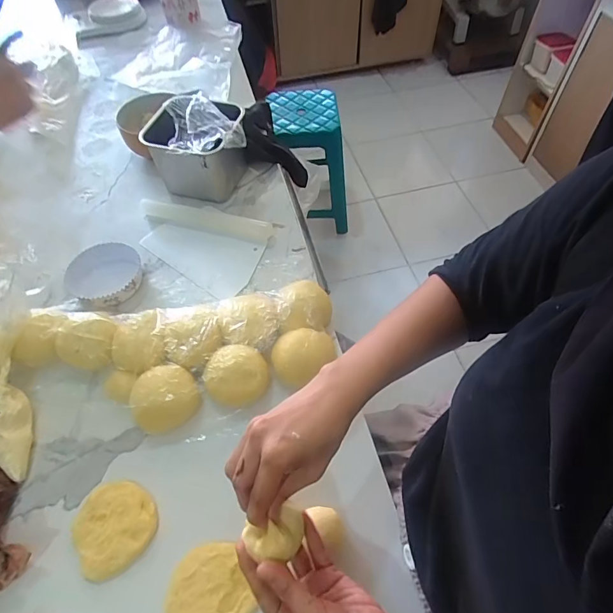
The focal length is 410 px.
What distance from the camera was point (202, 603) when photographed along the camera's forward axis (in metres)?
0.381

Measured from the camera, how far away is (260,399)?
47.7 cm

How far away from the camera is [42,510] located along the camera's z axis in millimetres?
436

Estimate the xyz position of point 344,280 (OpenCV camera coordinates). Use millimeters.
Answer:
(146, -99, 1575)

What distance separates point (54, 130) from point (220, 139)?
37.6 centimetres

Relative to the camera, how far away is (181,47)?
3.171ft

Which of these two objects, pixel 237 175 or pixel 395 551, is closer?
pixel 395 551

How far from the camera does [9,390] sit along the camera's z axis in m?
0.474

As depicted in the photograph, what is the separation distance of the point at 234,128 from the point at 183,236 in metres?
0.180

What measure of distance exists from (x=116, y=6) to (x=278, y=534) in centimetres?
124.4

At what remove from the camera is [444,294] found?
1.277 ft

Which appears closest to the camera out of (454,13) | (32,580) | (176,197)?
(32,580)

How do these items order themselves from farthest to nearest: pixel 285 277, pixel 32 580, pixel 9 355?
pixel 285 277
pixel 9 355
pixel 32 580

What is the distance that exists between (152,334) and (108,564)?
23.7cm

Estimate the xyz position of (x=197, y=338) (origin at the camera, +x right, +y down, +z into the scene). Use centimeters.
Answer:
(-13.0, 3.7, 48.7)

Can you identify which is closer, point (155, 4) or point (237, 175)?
point (237, 175)

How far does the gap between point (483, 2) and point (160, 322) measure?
253.2 cm

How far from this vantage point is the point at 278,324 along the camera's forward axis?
49.5 cm

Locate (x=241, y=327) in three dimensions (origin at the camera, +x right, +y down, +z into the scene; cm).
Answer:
(-7.8, 2.6, 49.6)

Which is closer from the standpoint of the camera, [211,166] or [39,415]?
[39,415]

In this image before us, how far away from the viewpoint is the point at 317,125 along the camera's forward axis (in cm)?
139.9

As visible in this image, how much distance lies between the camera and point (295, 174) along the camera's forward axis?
2.572ft

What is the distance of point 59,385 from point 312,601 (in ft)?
1.288
